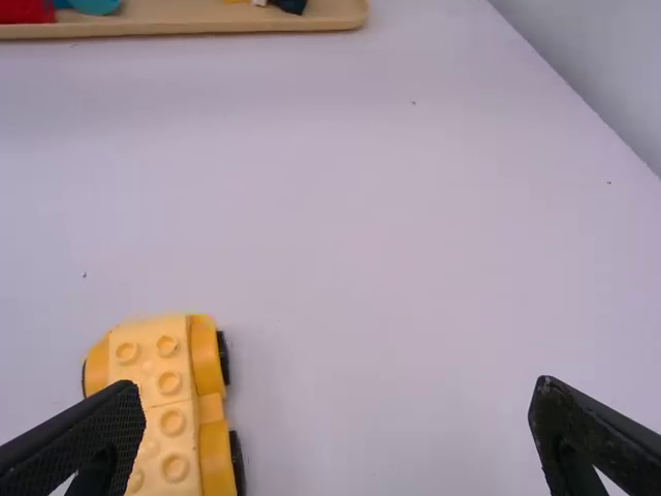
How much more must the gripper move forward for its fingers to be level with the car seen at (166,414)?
I'd say 4 cm.
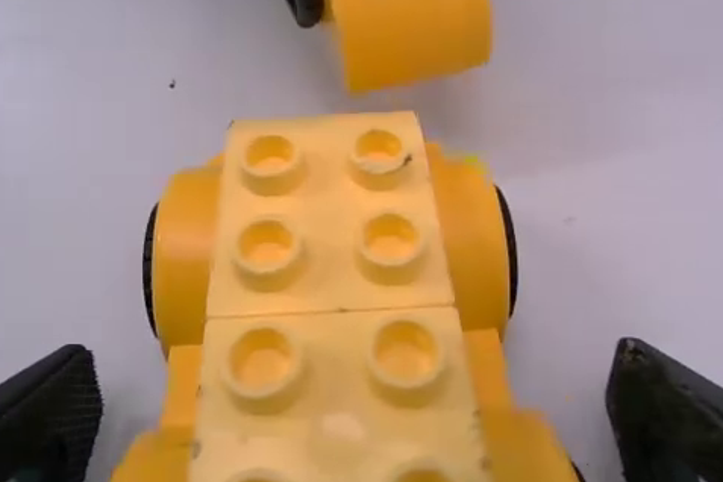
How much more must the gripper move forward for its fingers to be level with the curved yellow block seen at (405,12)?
I'd say 5 cm.
